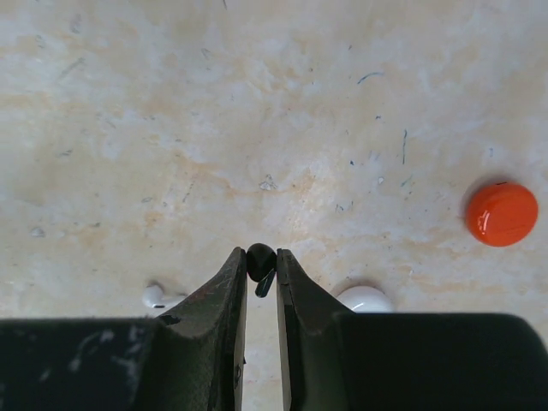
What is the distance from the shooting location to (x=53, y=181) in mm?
232

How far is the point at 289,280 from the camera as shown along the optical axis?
4.06 inches

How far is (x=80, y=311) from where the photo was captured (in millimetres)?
266

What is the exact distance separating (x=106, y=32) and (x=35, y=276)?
0.612ft

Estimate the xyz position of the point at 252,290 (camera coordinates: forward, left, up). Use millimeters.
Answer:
(269, 17, -66)

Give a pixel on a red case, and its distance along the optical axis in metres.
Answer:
(502,212), 0.238 metres

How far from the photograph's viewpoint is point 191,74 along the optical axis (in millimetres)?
215

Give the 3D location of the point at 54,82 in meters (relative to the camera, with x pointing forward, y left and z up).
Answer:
(0.212, 0.140, 0.080)

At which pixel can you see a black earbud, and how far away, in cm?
(260, 255), 14.4 cm

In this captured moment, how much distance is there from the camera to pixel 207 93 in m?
0.219

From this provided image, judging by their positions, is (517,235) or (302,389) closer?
(302,389)

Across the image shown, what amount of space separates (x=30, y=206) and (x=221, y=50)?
0.570 feet

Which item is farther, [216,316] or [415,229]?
[415,229]

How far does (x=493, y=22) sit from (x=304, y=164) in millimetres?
153

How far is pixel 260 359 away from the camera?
0.291 metres

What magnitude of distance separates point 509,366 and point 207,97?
0.716ft

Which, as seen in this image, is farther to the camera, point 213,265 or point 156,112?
point 213,265

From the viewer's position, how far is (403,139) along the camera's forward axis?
9.32 inches

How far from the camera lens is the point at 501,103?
0.762 ft
